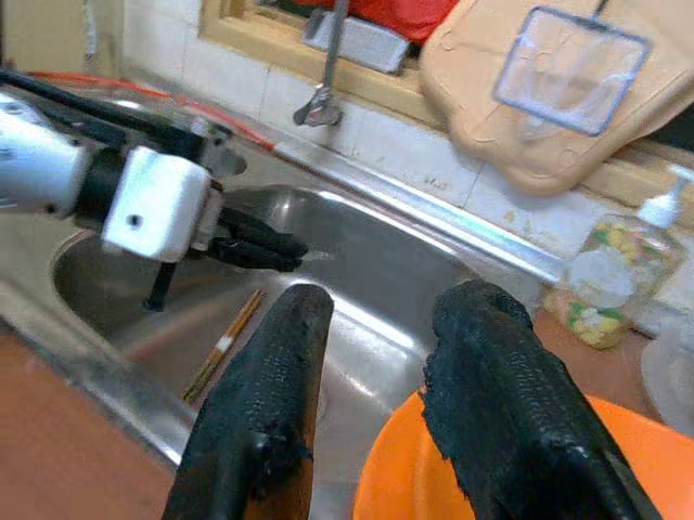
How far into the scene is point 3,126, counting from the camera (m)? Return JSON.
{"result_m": 0.189}

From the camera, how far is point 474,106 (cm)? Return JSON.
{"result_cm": 54.1}

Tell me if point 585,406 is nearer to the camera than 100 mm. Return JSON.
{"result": true}

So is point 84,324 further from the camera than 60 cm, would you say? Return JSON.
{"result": false}

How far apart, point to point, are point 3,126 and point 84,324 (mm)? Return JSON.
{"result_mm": 142}

